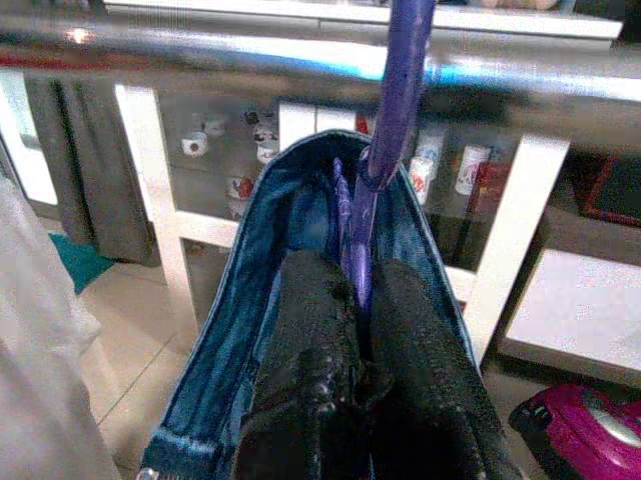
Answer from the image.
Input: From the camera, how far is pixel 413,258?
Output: Roughly 140 mm from the viewpoint.
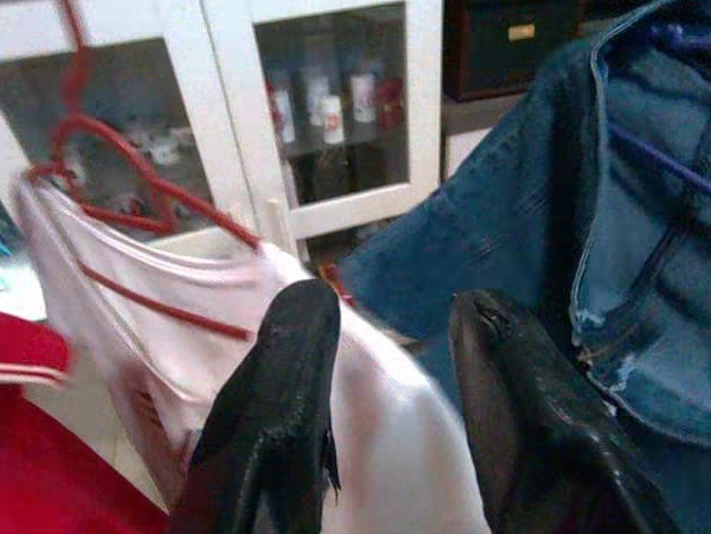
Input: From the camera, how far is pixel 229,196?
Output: Roughly 780 mm from the viewpoint.
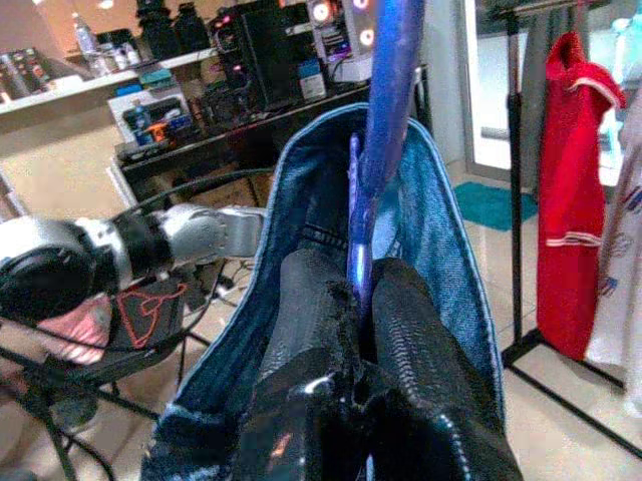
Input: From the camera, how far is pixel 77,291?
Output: Roughly 295 mm from the viewpoint.
